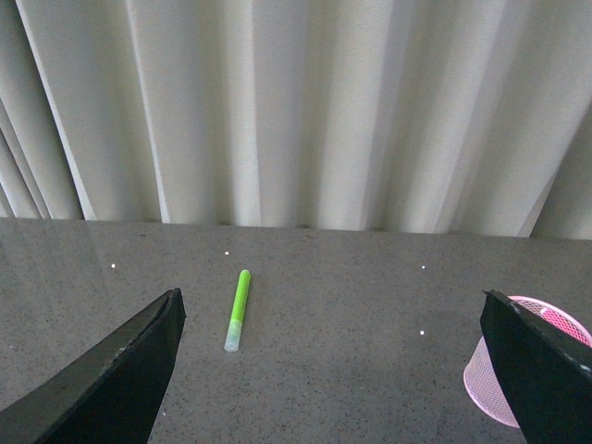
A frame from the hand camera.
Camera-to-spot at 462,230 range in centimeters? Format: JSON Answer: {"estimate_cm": 70.7}
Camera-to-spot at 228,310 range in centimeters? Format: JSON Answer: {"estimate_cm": 47.9}
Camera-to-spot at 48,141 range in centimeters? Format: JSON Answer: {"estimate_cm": 56.7}
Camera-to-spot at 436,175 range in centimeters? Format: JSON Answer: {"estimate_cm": 59.8}
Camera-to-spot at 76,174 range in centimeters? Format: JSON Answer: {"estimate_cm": 58.3}
